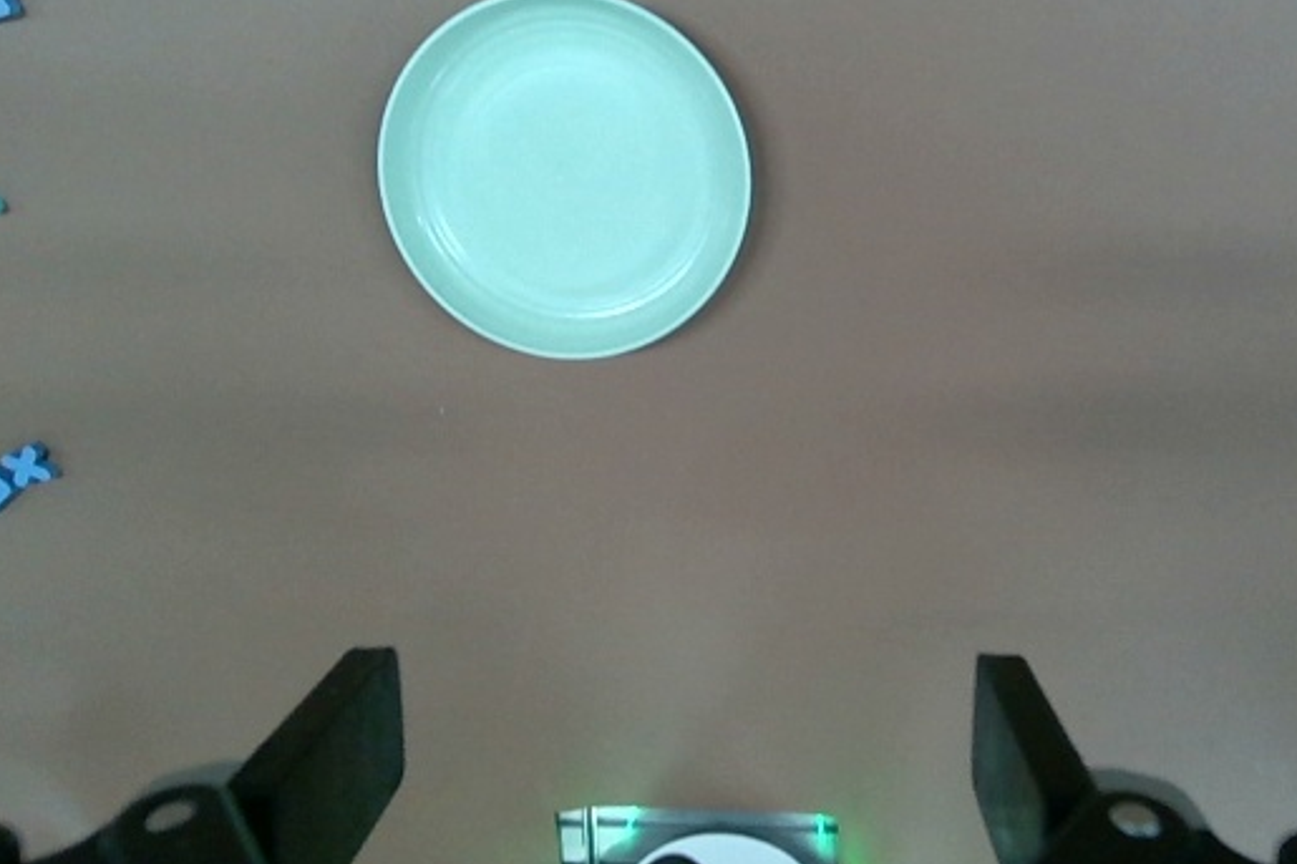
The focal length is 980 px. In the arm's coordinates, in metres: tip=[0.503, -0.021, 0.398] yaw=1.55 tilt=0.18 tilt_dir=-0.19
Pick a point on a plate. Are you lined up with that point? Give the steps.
Plate: pixel (562, 172)
Going straight down, the gripper lands at: (757, 222)
Gap right in the image ≈ -0.107 m
Gap up in the image ≈ 0.030 m
Image right, in the arm's axes = (cos(yaw), sin(yaw)) = (cos(1.55), sin(1.55)) = (0.021, 1.000)
Image up, in the arm's axes = (-sin(yaw), cos(yaw)) = (-1.000, 0.021)
Move = gap right × image right + gap up × image up = -0.107 × (0.021, 1.000) + 0.030 × (-1.000, 0.021) = (-0.032, -0.106) m
Goal = tip + move = (0.503, -0.021) + (-0.032, -0.106) = (0.471, -0.127) m
Length of the move = √((-0.032)² + (-0.106)²) = 0.111 m
Lined up (within 0.02 m)? 0.111 ≥ 0.02, so no
